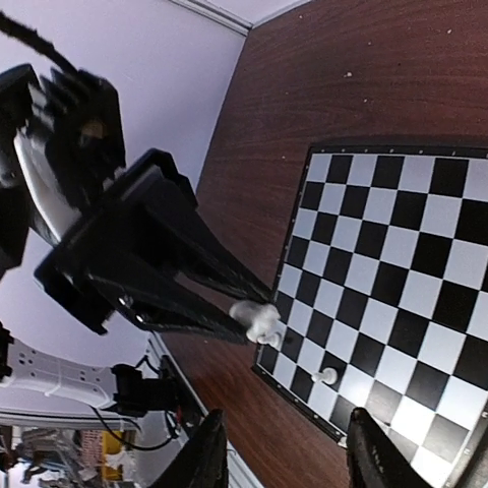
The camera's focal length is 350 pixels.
By how much, and which way, is the white pawn at (327, 376) off to the side of the gripper?
(A) 4.0 cm left
(B) 4.0 cm right
(B) 4.0 cm right
How much further along its pointing direction must the tool tip go to reach the level of the white pawn at (327, 376)?
(A) 16.1 cm
(B) 9.1 cm
(A) 16.1 cm
